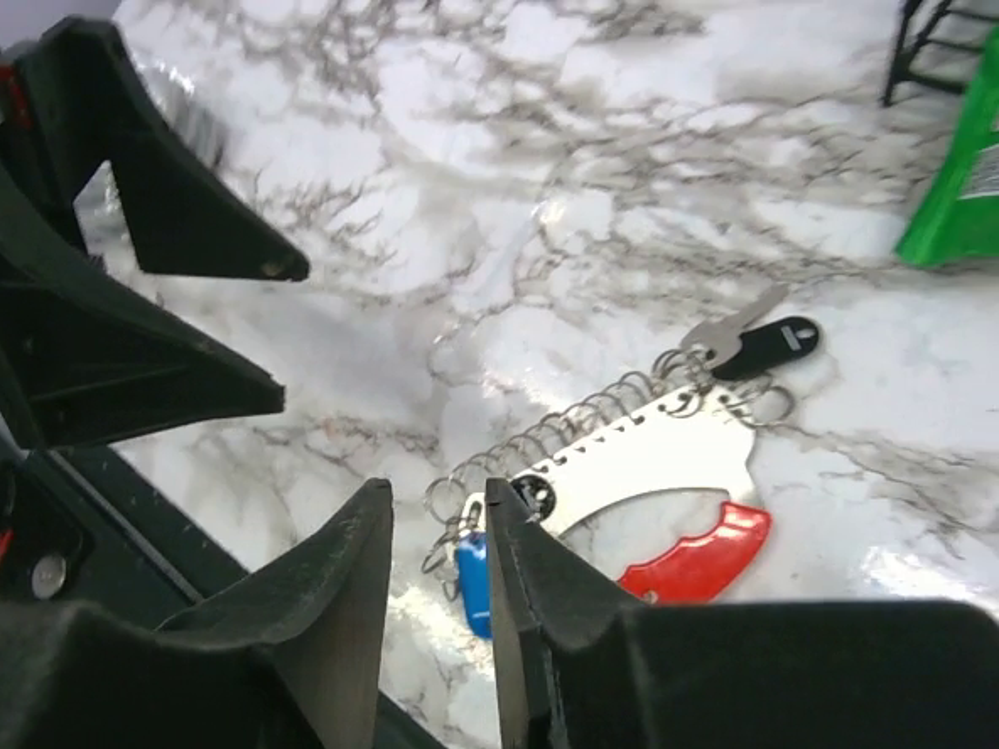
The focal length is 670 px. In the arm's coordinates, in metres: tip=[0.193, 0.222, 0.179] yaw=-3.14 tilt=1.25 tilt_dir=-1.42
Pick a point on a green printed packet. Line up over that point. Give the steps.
Green printed packet: pixel (955, 220)
Going straight down, the gripper lands at: (604, 570)
Gap right in the image ≈ 0.152 m
Gap up in the image ≈ 0.119 m
Image right, in the arm's axes = (cos(yaw), sin(yaw)) = (cos(-3.14), sin(-3.14)) = (-1.000, -0.002)
Image up, in the arm's axes = (-sin(yaw), cos(yaw)) = (0.002, -1.000)
Move = gap right · image right + gap up · image up = 0.152 · (-1.000, -0.002) + 0.119 · (0.002, -1.000) = (-0.152, -0.119) m
Target = tip + move = (0.193, 0.222) + (-0.152, -0.119) = (0.041, 0.103) m
Distance to move = √((-0.152)² + (-0.119)²) = 0.193 m
Already lined up (within 0.02 m)? 0.193 ≥ 0.02, so no
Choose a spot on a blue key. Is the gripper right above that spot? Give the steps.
Blue key: pixel (471, 555)
Going straight down, the gripper lands at: (604, 570)
Gap right in the image ≈ -0.058 m
Gap up in the image ≈ 0.009 m
Image right, in the arm's axes = (cos(yaw), sin(yaw)) = (cos(-3.14), sin(-3.14)) = (-1.000, -0.002)
Image up, in the arm's axes = (-sin(yaw), cos(yaw)) = (0.002, -1.000)
Move = gap right · image right + gap up · image up = -0.058 · (-1.000, -0.002) + 0.009 · (0.002, -1.000) = (0.058, -0.009) m
Target = tip + move = (0.193, 0.222) + (0.058, -0.009) = (0.251, 0.213) m
Distance to move = √(0.058² + (-0.009)²) = 0.059 m
Lined up (within 0.02 m)? 0.059 ≥ 0.02, so no
